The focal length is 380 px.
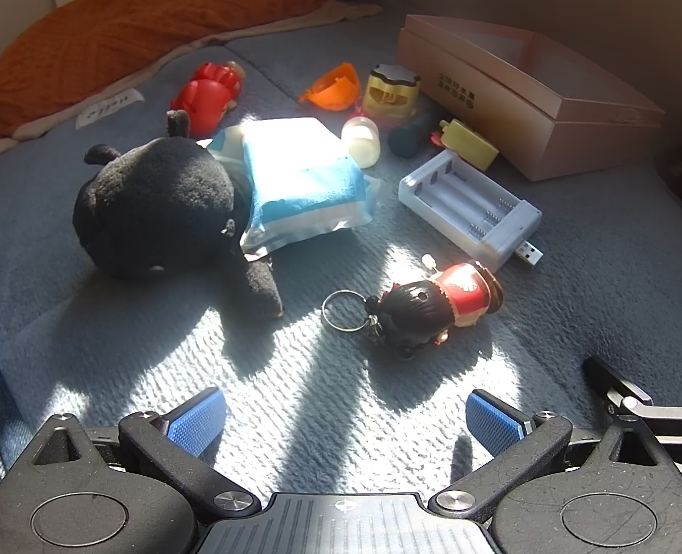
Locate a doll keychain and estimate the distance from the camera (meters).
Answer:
(436,302), 0.161 meters

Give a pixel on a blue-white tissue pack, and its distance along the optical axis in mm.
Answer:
(300,179), 186 mm

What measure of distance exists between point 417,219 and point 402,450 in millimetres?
137

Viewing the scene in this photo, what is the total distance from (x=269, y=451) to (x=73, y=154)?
344mm

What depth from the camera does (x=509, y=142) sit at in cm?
24.5

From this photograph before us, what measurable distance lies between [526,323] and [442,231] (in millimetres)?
71

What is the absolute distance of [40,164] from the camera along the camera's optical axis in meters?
0.290

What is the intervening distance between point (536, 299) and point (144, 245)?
0.204 m

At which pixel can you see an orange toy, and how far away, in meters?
[335, 88], 0.279 meters

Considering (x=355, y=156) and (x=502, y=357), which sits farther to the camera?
(x=355, y=156)

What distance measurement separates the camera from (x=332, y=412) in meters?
0.153

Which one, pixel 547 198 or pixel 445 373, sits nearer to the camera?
pixel 445 373

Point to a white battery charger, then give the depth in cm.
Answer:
(471, 209), 21.4 cm

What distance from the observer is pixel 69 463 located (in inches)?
2.31

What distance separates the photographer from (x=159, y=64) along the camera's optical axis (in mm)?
417

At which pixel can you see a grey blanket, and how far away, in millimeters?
(595, 270), 195 millimeters

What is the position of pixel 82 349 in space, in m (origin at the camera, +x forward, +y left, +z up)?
(0.163, 0.137, -0.036)

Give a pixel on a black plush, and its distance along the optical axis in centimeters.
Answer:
(156, 214), 15.9 centimeters

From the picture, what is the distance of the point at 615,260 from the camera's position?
20.0 centimetres

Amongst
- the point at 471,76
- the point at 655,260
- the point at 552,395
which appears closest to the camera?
the point at 552,395

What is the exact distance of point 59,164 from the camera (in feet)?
0.931

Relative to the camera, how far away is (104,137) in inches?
12.21

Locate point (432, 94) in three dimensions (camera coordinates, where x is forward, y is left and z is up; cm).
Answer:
(30.9, -8.2, 16.7)
